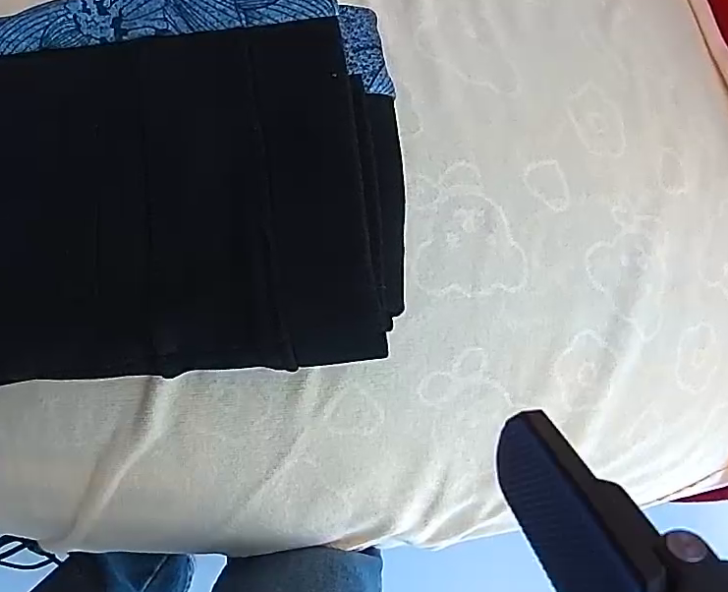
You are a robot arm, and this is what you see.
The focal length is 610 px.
What's the distance between the spot at x=298, y=70 and the cushion at x=553, y=206? (Unit: millimetres) Use a full sentence.
=> The segment joining the spot at x=298, y=70 and the cushion at x=553, y=206 has a length of 175 millimeters.
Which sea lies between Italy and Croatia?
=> The Adriatic Sea lies between Italy and Croatia.
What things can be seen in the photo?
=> Folded black cloth, blue patterned fabric, a cream padded surface, a gripper finger, someone's jeans
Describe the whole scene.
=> A folded black cloth lies on a cream padded surface with faint pale outlines on it, and blue patterned fabric shows along the cloth's top edge. A dark gripper finger reaches in from the lower right. Part of a person in blue jeans can be seen at the bottom, along with a pale blue floor.
please estimate depth for the cushion at x=553, y=206
(Unit: millimetres) Use a full sentence.
=> Looking through the camera, the cushion at x=553, y=206 is about 343 millimeters away.
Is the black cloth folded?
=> Yes, it's folded in layers.
